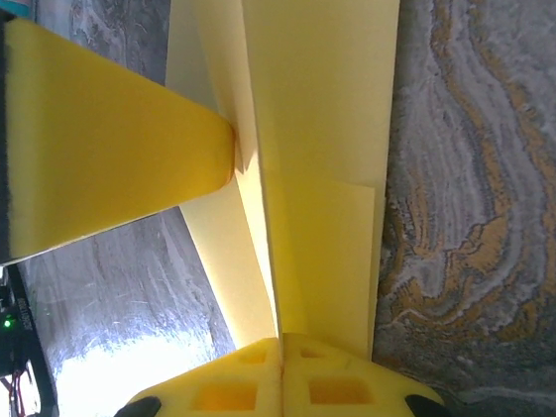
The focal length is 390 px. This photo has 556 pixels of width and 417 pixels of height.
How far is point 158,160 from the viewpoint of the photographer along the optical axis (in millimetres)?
70

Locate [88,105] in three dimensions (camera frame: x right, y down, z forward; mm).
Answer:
(-29, -16, 60)

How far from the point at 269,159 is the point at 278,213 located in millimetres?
14

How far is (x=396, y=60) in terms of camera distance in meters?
0.075

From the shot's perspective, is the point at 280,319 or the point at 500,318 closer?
the point at 500,318

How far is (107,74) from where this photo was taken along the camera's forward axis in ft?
0.202

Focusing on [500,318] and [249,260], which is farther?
[249,260]

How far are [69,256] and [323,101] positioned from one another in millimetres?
236

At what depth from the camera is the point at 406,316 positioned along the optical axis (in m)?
0.076

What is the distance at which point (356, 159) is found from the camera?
0.271 ft

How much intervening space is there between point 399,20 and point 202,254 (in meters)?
0.089

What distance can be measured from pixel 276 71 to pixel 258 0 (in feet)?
0.067

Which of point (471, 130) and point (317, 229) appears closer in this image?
point (471, 130)

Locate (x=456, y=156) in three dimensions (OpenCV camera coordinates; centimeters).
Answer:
(3.1, -0.9, 6.8)

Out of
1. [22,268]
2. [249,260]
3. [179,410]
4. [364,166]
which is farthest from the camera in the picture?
[22,268]

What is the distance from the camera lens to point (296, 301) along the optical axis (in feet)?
0.306

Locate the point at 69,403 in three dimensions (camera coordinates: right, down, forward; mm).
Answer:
(-152, 142, 280)

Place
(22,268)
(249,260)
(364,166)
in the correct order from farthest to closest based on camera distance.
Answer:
1. (22,268)
2. (249,260)
3. (364,166)

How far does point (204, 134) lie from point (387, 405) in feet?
0.196

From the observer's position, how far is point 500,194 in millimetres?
63

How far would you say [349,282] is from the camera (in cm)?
8.5

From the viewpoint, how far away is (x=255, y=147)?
99 mm

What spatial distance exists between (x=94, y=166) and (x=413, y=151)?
0.186 ft
